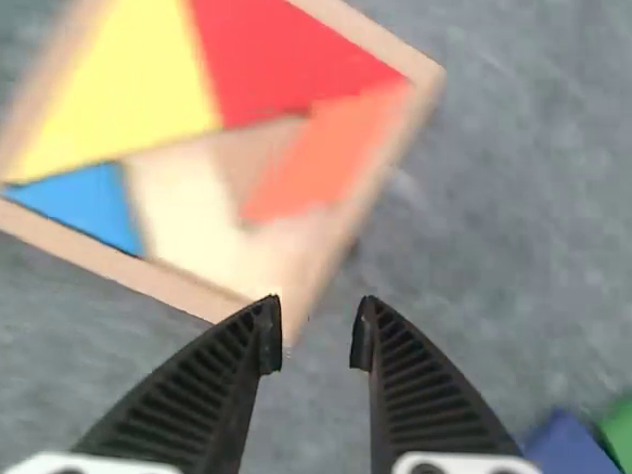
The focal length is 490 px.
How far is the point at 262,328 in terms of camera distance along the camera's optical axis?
11.3 cm

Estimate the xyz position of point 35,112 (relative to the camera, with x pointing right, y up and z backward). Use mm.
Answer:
(-90, 40, -157)

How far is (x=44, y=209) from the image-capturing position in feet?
0.53

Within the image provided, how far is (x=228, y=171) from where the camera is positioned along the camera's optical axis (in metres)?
0.18

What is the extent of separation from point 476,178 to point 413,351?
10.9cm

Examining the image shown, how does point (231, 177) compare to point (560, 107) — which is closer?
point (231, 177)

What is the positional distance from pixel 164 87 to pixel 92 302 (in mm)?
79

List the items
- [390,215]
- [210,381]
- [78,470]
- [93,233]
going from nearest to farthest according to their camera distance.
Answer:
1. [78,470]
2. [210,381]
3. [93,233]
4. [390,215]

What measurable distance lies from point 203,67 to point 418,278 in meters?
0.11

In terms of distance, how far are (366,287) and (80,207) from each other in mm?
106

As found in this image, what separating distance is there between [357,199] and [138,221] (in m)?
0.08

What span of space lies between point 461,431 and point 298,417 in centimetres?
12.0

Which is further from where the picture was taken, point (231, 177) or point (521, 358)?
point (521, 358)

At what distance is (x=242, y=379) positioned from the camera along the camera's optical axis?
0.10 m

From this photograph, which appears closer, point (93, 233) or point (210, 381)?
point (210, 381)

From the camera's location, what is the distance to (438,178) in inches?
7.55

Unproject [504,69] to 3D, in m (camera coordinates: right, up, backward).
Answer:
(0.074, 0.065, -0.191)

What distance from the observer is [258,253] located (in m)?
0.18

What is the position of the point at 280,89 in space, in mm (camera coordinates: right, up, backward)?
(-12, 50, -167)

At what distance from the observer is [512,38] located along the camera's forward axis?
0.623 ft

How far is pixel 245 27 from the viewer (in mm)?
163

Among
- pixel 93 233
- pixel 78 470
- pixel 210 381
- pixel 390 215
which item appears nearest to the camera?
pixel 78 470

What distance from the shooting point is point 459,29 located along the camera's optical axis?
186mm
